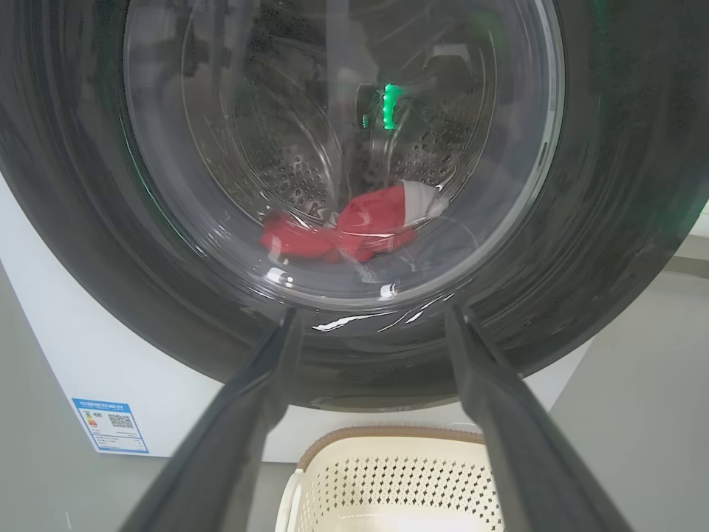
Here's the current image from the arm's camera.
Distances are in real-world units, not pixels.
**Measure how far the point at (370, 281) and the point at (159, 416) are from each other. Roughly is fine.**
Around 0.31 m.

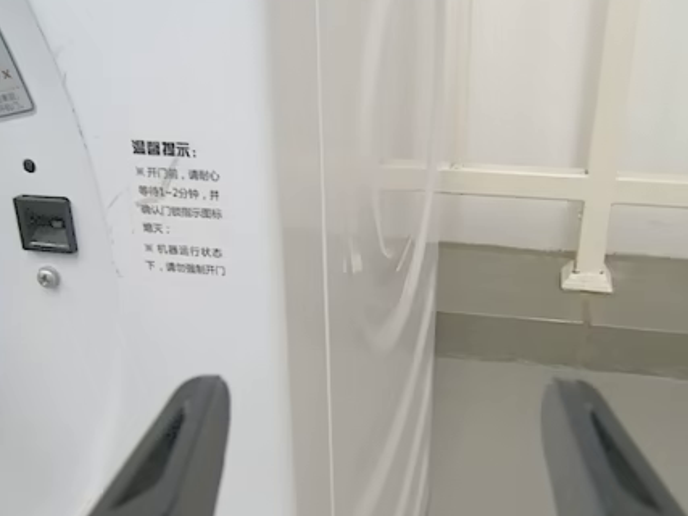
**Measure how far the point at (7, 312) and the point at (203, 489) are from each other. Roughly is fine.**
Around 0.26 m.

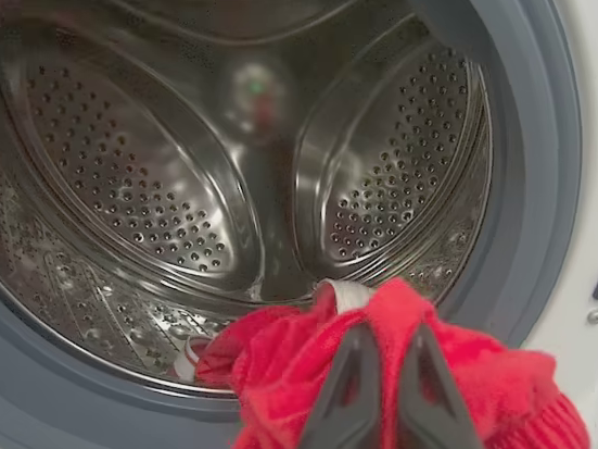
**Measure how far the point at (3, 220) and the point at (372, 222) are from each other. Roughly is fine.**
Around 0.37 m.

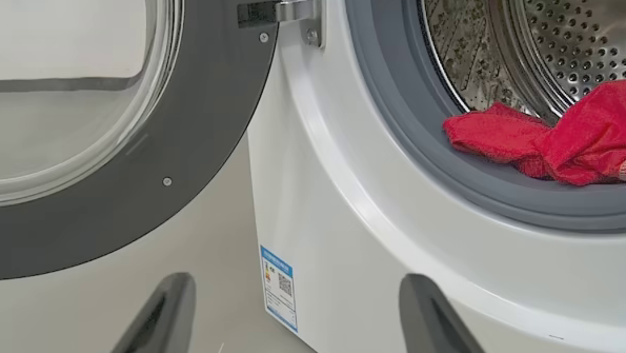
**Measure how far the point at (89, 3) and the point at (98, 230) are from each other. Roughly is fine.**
Around 0.18 m.

